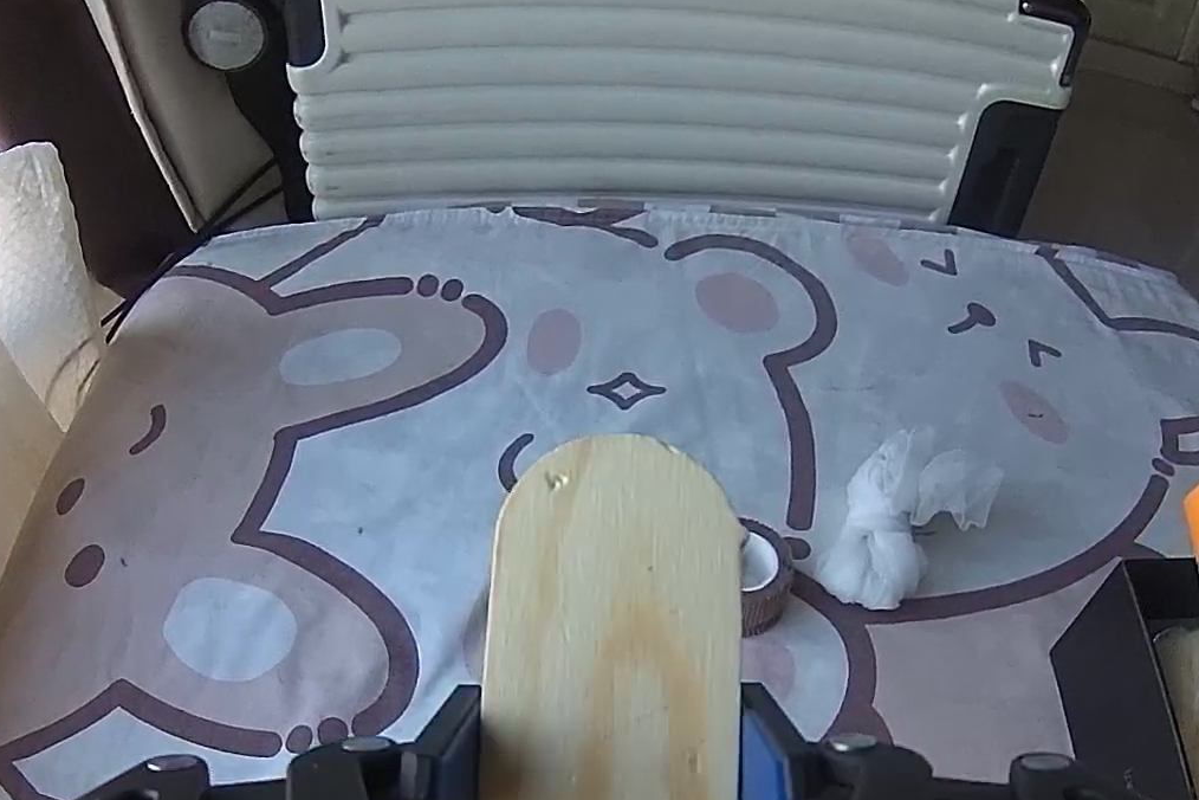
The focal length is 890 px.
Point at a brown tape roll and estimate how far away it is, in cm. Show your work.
Pixel: (766, 557)
Endpoints: (767, 525), (768, 628)
Size in pixels = sqrt((768 - 767)**2 + (628 - 525)**2) = 103 px
Real size ~ 4.2 cm
Distance = focal length * real size / size in pixels = 890 * 4.2 / 103 = 36.3 cm
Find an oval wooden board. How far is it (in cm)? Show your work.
Pixel: (615, 632)
Endpoints: (483, 687), (738, 696)
Size in pixels = sqrt((738 - 483)**2 + (696 - 687)**2) = 255 px
Real size ~ 4.2 cm
Distance = focal length * real size / size in pixels = 890 * 4.2 / 255 = 14.7 cm
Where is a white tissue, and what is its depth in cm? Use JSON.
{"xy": [872, 568], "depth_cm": 35.0}
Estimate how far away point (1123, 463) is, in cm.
42.6
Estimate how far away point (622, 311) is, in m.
0.477
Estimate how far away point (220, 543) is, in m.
0.380
